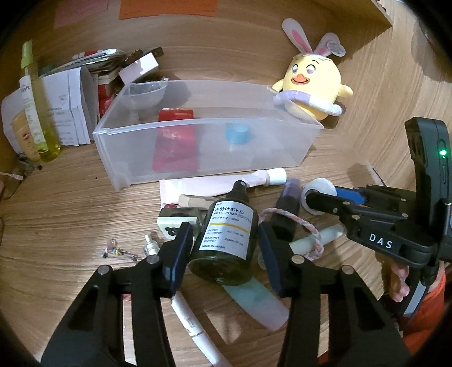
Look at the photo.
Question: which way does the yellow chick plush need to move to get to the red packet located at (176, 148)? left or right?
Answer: Left

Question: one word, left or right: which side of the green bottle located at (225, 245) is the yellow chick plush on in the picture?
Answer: Right

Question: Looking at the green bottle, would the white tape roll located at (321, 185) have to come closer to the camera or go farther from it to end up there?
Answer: Closer

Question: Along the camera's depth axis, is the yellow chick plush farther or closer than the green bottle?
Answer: Farther

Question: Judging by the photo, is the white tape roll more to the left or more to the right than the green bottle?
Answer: Right

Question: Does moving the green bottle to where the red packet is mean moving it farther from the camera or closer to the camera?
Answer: Farther

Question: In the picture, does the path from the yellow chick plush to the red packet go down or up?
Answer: Down

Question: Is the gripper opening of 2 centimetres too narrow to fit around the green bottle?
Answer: Yes

